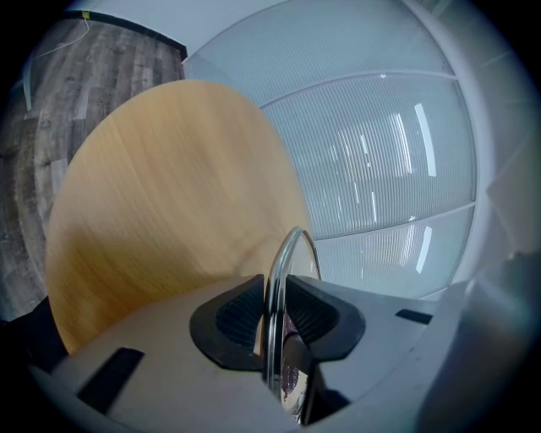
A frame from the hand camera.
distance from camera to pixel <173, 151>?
3.6 inches
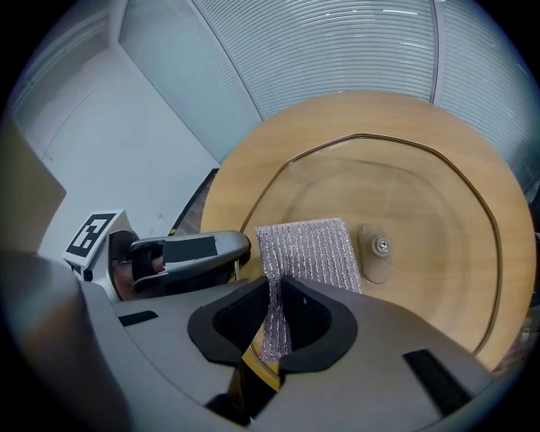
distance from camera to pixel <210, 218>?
11.6 inches
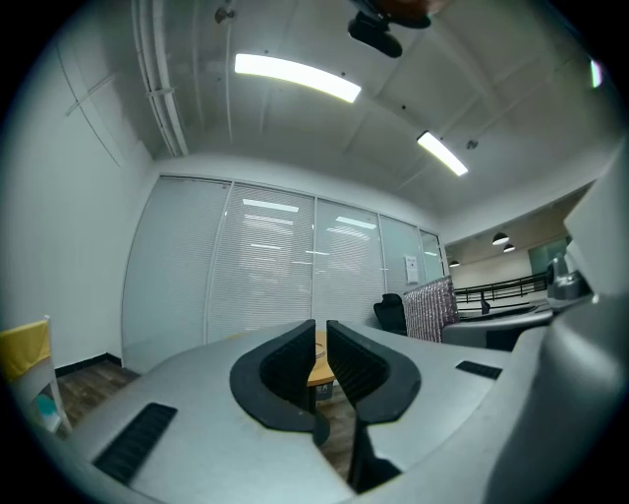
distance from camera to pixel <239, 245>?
57.5 inches
